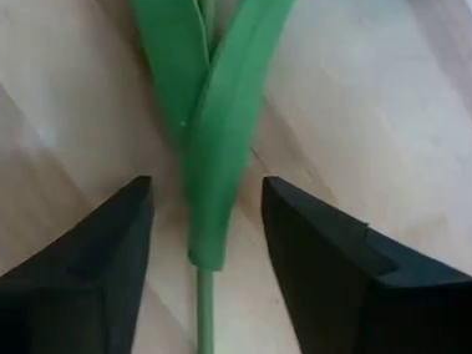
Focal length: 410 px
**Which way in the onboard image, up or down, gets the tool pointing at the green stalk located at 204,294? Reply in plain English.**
I'd say down.

